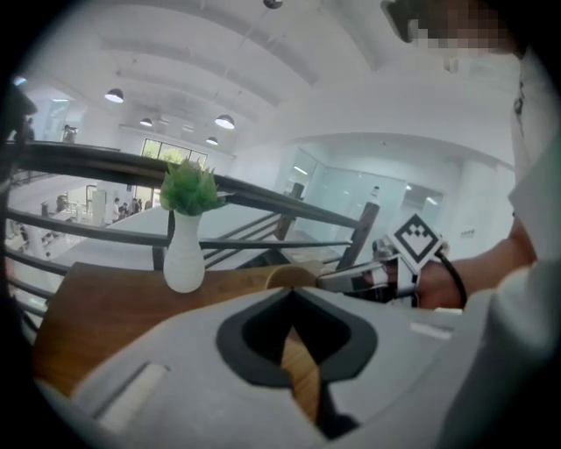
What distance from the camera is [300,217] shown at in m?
0.687

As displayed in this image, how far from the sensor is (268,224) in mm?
2450

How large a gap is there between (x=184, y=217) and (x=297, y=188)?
233.9 centimetres

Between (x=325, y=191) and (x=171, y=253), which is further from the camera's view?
(x=325, y=191)

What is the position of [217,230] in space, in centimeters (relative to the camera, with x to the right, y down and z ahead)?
(-108.9, 14.1, 191.3)

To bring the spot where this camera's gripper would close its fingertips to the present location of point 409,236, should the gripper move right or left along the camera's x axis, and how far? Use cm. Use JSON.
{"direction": "right", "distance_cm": 16.1}

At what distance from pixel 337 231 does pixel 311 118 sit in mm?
3049

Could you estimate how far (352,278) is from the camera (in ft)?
0.544

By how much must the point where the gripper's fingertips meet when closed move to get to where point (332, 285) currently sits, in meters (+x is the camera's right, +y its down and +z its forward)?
(0.059, 0.043, 0.071)

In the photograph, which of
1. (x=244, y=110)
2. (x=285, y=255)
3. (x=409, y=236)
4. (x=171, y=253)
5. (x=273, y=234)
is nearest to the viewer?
(x=409, y=236)

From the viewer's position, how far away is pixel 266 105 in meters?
3.524

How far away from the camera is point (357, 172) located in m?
3.533

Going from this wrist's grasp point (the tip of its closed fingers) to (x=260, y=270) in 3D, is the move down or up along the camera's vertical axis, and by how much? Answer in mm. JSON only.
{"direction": "down", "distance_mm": 140}

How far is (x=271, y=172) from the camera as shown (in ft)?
11.895

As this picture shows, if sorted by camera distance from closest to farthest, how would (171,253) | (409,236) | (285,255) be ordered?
(409,236) → (171,253) → (285,255)

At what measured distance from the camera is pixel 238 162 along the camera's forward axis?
588.1cm

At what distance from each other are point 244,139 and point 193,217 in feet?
20.857

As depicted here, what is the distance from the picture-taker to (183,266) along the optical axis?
0.248 meters

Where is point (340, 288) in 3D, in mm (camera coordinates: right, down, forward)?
(77, 99, 173)

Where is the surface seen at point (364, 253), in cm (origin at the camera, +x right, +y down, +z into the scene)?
(204.8, 87.9, 320.3)

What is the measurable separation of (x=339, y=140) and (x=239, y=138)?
5651 millimetres

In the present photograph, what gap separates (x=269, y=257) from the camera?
7.761 ft

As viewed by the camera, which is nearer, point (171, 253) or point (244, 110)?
point (171, 253)

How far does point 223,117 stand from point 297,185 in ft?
8.846

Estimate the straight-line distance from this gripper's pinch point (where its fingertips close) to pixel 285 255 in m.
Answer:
2.344

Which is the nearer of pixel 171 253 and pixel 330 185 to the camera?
pixel 171 253

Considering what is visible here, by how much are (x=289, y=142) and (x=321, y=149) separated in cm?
158.8
